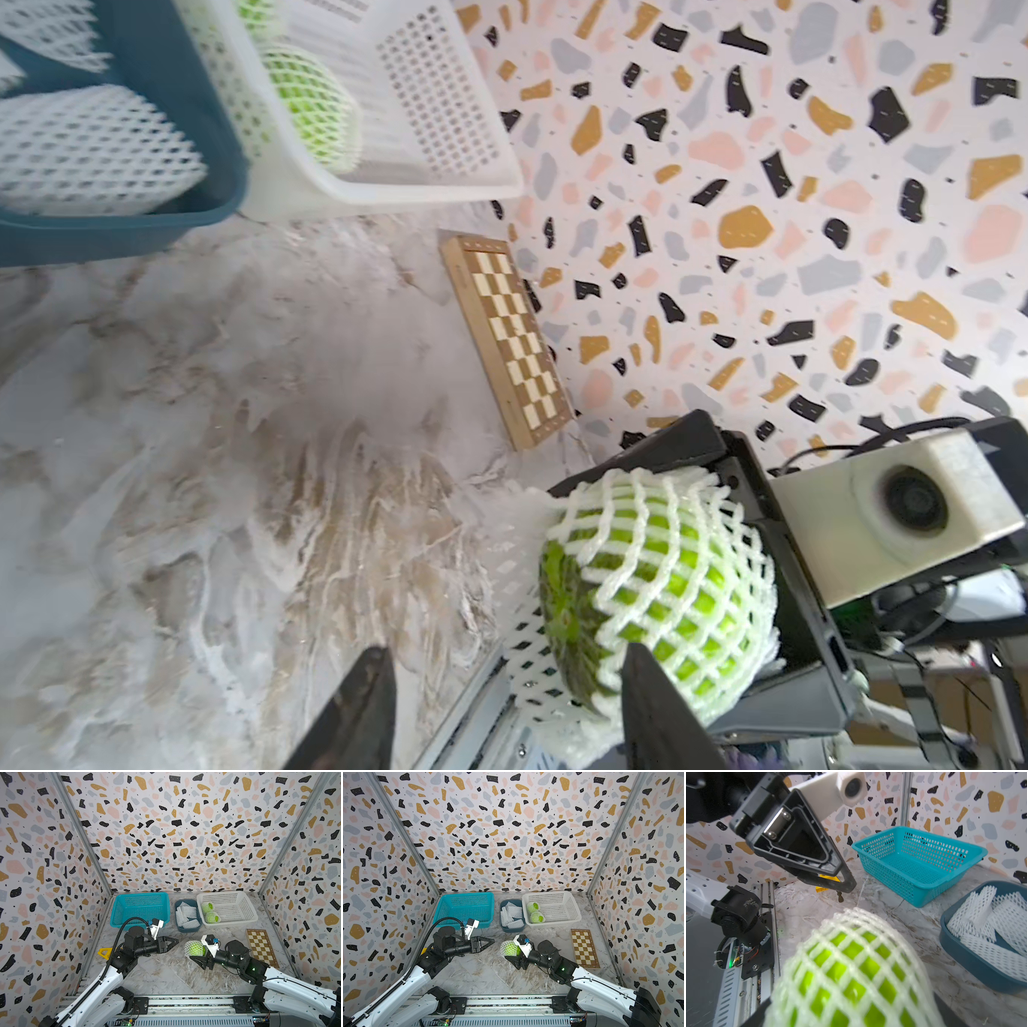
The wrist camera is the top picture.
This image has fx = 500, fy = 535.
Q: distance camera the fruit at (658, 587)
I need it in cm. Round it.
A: Approximately 14 cm.
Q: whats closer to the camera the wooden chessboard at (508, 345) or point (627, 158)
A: The wooden chessboard at (508, 345) is closer to the camera.
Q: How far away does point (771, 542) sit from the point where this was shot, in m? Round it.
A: Estimated at 0.20 m.
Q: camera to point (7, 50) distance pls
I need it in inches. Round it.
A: Depth: 10 in.
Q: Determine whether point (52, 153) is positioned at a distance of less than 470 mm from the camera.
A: yes
